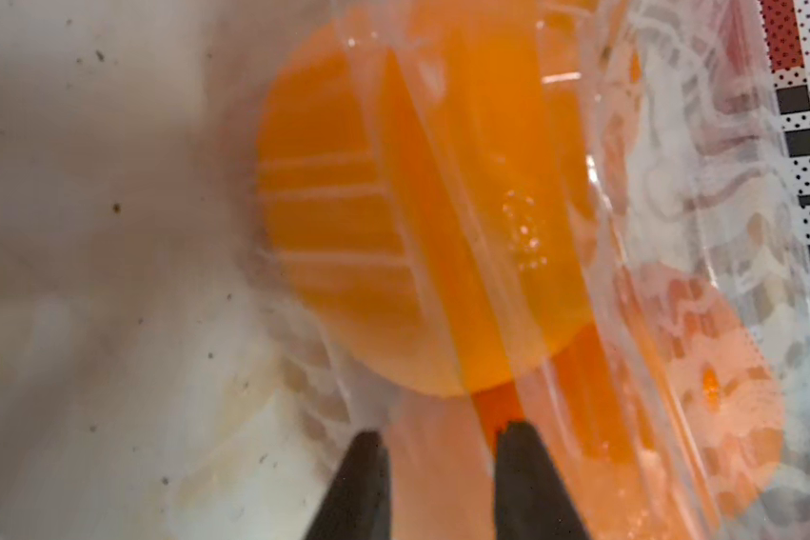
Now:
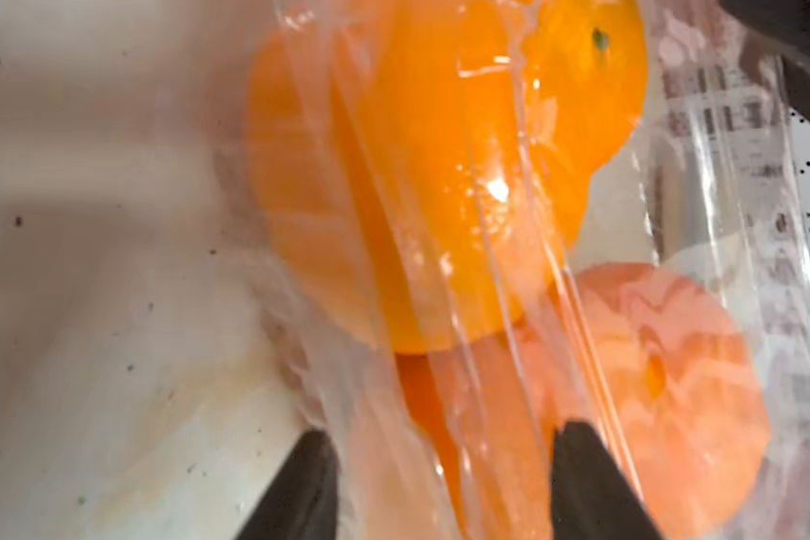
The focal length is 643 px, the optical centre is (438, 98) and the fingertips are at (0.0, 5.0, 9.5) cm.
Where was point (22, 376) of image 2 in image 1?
[116, 354]
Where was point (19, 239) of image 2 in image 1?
[117, 224]
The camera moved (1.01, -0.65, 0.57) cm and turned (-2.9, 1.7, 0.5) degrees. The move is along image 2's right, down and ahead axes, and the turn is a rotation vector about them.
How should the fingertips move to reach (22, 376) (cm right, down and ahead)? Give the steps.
Same point in image 1: (116, 354)
Lens distortion: small
With the camera's turn undone = (116, 354) rotated by (2.9, -1.7, -0.5) degrees = (100, 323)
Disparity in x = 100 - 22 = 78 px
Pixels from centre = 100 - 438 = -338 px
Depth = (focal length × move right - pixels from centre × move ahead) / disparity = (643 × 1.01 - (-338) × 0.57) / 78 = (649.43 - (-192.66)) / 78 = 842.09 / 78 = 10.8 cm
Right of the camera ≈ -7.0 cm
Down from the camera ≈ 4.4 cm
From the fingertips = (right, down, depth) - fingertips = (-7.0, 4.4, 10.8) - (0.0, 5.0, 9.5) = (-7.0, -0.6, 1.3) cm
Is that point where the fingertips would close? no
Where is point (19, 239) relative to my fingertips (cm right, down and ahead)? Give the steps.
Same point in image 1: (117, 224)
Lens distortion: small
With the camera's turn undone = (117, 224) rotated by (2.9, -1.7, -0.5) degrees = (97, 195)
Disparity in x = 97 - 19 = 78 px
Pixels from centre = 97 - 438 = -341 px
Depth = (focal length × move right - pixels from centre × move ahead) / disparity = (643 × 1.01 - (-341) × 0.57) / 78 = (649.43 - (-194.37)) / 78 = 843.8 / 78 = 10.8 cm
Right of the camera ≈ -7.1 cm
Down from the camera ≈ 2.2 cm
From the fingertips = (right, down, depth) - fingertips = (-7.1, 2.2, 10.8) - (0.0, 5.0, 9.5) = (-7.1, -2.8, 1.3) cm
Is that point where the fingertips would close? no
